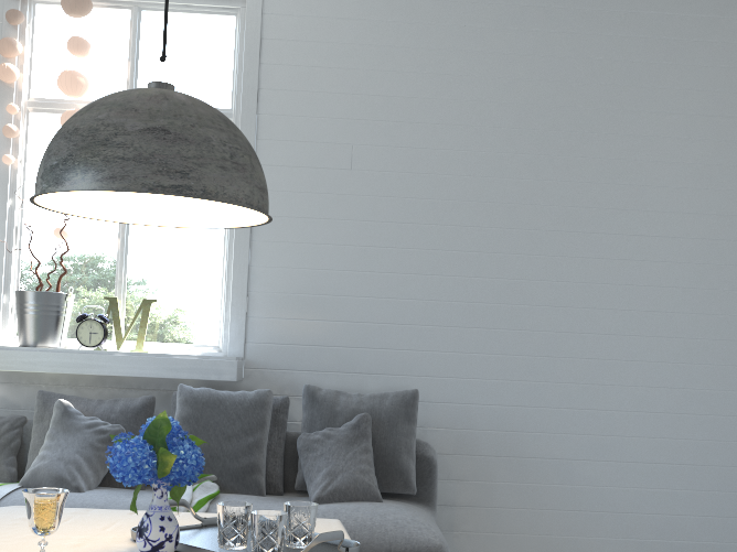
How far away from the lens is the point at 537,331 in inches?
224

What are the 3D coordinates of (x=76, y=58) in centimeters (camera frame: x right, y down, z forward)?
(-170, -127, 586)

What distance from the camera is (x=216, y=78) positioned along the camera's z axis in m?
5.86

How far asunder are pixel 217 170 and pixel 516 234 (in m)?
3.62

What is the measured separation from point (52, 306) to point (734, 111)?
161 inches

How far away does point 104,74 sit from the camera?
5.85 m

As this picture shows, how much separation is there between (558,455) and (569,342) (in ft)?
2.19

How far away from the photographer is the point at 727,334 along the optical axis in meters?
5.70

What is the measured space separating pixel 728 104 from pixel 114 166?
14.9ft

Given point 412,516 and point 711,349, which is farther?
point 711,349

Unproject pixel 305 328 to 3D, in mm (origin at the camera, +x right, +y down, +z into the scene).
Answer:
(-366, 308, 5668)

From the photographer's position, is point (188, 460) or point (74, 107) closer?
point (188, 460)

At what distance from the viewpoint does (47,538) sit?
104 inches

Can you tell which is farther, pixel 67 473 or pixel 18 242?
pixel 18 242

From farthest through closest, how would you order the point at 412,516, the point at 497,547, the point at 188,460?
the point at 497,547
the point at 412,516
the point at 188,460

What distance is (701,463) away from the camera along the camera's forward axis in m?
5.63

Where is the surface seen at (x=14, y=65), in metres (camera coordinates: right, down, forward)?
(-2.03, -1.21, 5.76)

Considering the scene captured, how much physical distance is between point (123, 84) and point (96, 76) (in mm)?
160

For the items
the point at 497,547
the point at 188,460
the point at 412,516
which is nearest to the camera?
the point at 188,460

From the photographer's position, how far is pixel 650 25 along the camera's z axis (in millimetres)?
5853

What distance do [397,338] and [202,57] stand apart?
2016mm

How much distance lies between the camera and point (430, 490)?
517 centimetres

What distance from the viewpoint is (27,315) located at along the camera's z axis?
5.41 m
